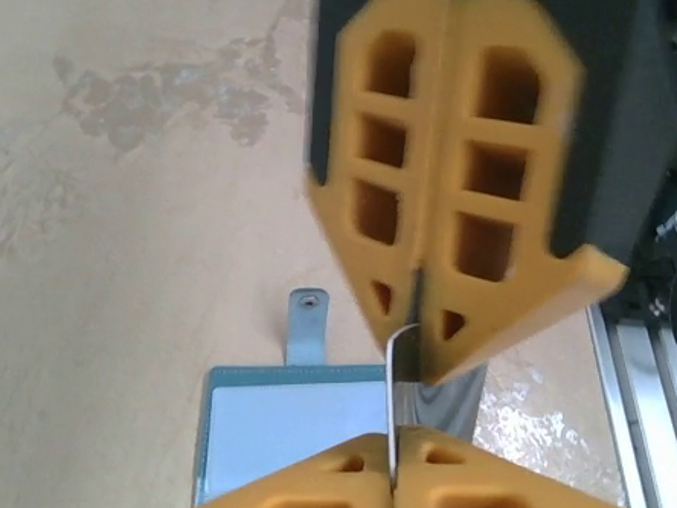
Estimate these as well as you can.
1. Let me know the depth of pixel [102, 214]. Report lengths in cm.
39.0 cm
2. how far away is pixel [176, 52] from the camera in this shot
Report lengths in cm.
48.7 cm
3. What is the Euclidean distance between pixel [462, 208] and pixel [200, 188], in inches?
13.5 in
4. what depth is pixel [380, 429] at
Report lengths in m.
0.321 m
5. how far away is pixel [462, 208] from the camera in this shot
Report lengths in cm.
8.9 cm
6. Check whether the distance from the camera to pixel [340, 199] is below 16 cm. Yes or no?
yes
